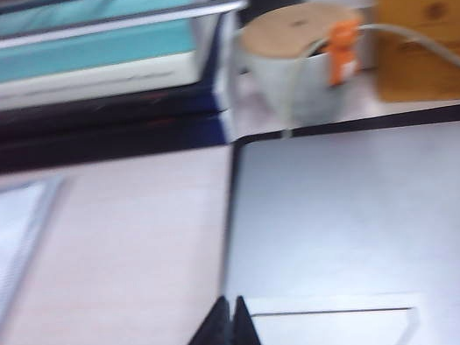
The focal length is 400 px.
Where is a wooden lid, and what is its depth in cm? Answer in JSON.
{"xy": [285, 31], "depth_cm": 33.4}
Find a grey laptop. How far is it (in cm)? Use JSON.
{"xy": [430, 211], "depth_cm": 23.0}
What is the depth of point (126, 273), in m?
0.257
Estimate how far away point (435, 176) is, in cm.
25.1
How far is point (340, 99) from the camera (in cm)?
34.2
